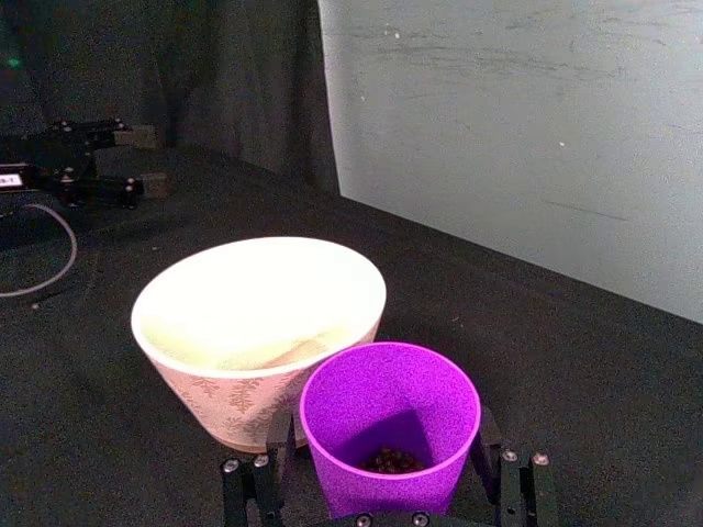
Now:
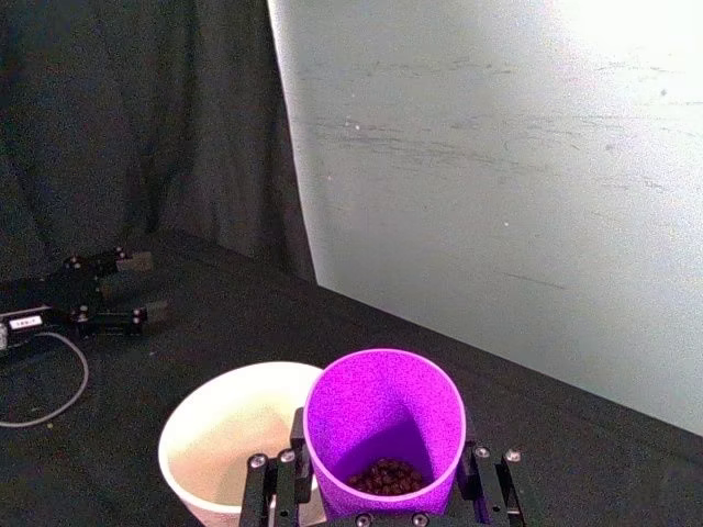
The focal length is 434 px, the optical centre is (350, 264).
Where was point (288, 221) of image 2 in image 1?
[315, 143]
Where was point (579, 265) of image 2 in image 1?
[646, 191]
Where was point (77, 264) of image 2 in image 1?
[67, 127]
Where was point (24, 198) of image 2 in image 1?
[35, 95]
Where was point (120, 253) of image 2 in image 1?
[119, 123]
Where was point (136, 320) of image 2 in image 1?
[129, 188]
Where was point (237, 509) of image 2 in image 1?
[214, 371]
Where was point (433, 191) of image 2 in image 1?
[478, 108]
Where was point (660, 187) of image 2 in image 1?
out of view
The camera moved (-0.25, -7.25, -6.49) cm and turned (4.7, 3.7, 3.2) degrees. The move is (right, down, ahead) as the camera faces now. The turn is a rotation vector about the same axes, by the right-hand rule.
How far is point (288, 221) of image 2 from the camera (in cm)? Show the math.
In image 1: (315, 143)
Lens distortion: small
Without the rotation = (315, 143) rotated by (-4.7, -3.7, -3.2) degrees = (282, 183)
Shift in y = 183 - 221 = -38 px
Pixels from centre = 183 - 264 = -81 px
Depth = (focal length * move down - pixels from centre * move ahead) / shift = (434 * (-7.25) - (-81) * (-6.49)) / (-38) = (-3146.5 - 525.69) / (-38) = -3672.19 / (-38) = 96.6 cm
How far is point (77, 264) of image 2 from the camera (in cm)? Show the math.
In image 1: (67, 127)
Lens distortion: small
Without the rotation = (67, 127) rotated by (-4.7, -3.7, -3.2) degrees = (25, 177)
Shift in y = 177 - 264 = -87 px
Pixels from centre = 177 - 264 = -87 px
Depth = (focal length * move down - pixels from centre * move ahead) / shift = (434 * (-7.25) - (-87) * (-6.49)) / (-87) = (-3146.5 - 564.63) / (-87) = -3711.13 / (-87) = 42.7 cm
